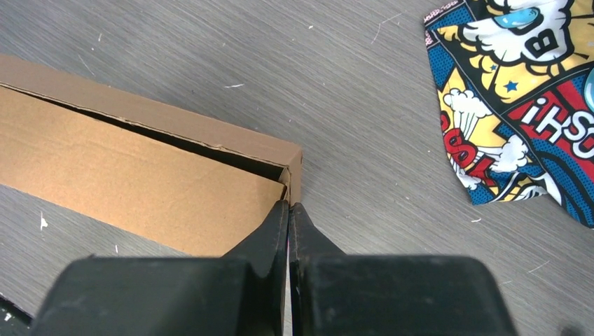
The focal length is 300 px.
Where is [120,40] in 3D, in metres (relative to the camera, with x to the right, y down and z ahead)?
(-0.223, -0.170, 0.387)

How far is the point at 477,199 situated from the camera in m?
0.355

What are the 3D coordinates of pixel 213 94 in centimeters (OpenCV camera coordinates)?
(-10.0, -9.7, 38.2)

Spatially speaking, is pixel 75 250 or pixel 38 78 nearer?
pixel 38 78

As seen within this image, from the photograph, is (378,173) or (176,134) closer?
(176,134)

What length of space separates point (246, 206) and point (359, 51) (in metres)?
0.287

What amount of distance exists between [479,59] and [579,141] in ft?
0.473

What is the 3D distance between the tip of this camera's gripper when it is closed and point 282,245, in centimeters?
5.6

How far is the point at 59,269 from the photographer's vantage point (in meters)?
0.372

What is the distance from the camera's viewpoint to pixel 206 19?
38.7 cm

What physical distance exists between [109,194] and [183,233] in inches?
2.09

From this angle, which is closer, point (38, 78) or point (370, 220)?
point (38, 78)

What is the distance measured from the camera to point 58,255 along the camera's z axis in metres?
0.373

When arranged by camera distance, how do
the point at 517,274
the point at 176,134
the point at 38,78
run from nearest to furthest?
the point at 176,134 < the point at 38,78 < the point at 517,274

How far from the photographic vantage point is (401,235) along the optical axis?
37.0 cm

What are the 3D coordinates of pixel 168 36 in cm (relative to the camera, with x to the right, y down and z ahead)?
(-16.0, -17.4, 38.6)

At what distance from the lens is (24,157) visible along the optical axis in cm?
19.0

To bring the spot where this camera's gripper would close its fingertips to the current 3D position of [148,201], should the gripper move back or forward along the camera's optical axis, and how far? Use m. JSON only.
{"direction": "forward", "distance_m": 0.037}

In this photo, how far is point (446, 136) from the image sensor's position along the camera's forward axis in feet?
1.222

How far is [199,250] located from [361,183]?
240mm

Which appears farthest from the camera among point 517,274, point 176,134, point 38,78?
point 517,274

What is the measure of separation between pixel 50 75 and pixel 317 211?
282 mm

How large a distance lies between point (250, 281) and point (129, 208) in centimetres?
17.3

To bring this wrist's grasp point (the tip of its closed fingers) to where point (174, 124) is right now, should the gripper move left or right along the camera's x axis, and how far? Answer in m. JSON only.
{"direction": "left", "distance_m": 0.070}

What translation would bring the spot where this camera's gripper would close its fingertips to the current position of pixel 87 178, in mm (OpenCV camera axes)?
(-126, -14, 39)

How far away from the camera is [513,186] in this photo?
1.151ft

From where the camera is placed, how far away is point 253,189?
0.181 metres
